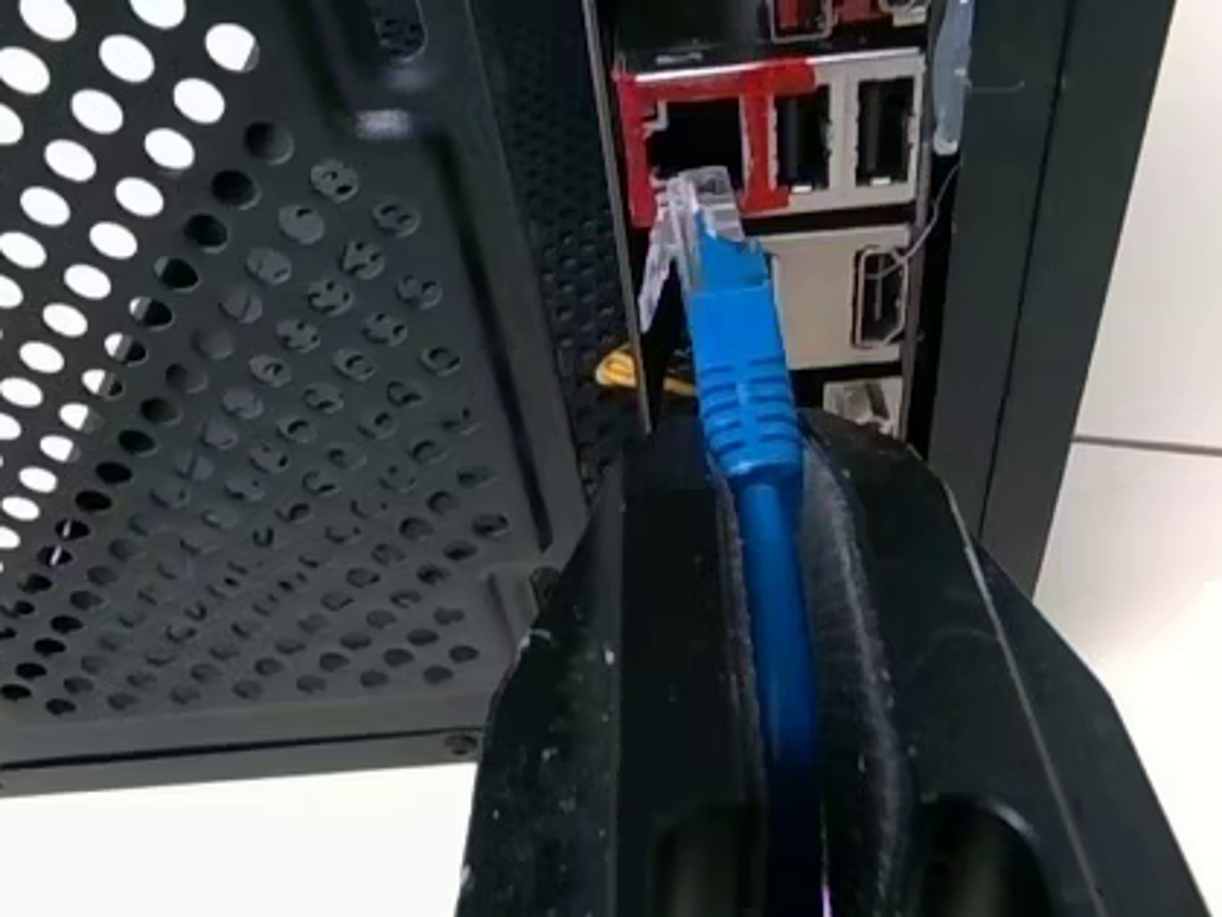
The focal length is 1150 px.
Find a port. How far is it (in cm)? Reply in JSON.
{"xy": [804, 129], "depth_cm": 11.7}
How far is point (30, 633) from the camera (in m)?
0.169
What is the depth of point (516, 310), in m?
0.134
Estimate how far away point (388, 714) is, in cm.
19.7
